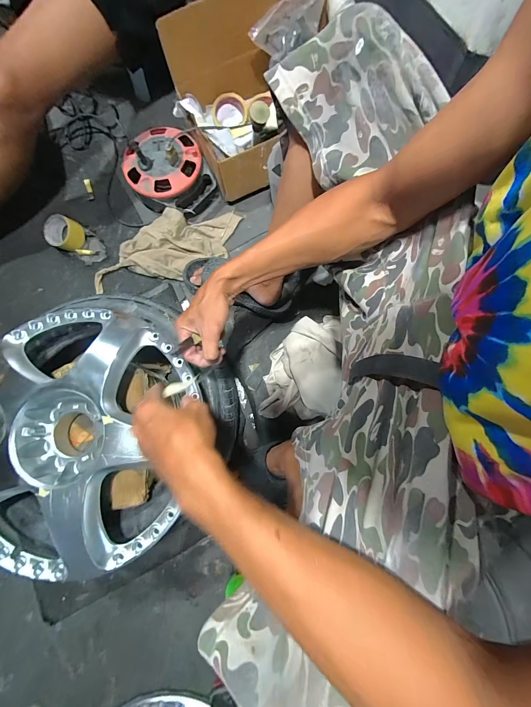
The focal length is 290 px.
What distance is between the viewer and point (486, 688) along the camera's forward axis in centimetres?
14.9

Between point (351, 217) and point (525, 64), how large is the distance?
7.10 inches

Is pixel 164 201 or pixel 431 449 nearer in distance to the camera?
pixel 431 449

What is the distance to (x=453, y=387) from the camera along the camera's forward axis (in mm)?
211

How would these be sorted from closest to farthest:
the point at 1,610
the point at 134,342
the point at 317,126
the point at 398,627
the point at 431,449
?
the point at 398,627 < the point at 431,449 < the point at 317,126 < the point at 134,342 < the point at 1,610

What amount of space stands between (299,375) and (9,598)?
32.35 inches

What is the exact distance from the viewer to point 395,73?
321mm

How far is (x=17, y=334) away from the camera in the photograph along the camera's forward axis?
519 millimetres

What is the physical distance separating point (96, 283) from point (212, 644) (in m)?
0.788

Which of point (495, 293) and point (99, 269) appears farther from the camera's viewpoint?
point (99, 269)

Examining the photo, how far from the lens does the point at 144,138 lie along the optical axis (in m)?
0.758

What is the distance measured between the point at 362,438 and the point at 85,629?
2.669ft

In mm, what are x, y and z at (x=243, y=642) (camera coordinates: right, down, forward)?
(-20, 263, 262)

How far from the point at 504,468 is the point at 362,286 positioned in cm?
26.9

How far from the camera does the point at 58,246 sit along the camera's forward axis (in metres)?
0.793

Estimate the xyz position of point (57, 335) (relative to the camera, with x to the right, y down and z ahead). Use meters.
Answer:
(-0.435, -0.037, 0.600)

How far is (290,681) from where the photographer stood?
0.685 feet

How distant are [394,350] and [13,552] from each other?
65.6cm

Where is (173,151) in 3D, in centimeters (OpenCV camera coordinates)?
(-23.2, -51.0, 72.4)

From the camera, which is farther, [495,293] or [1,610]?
[1,610]

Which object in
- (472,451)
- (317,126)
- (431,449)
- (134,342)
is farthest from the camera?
(134,342)

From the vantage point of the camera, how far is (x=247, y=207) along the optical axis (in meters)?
0.808

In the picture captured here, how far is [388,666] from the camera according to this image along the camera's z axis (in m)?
0.162
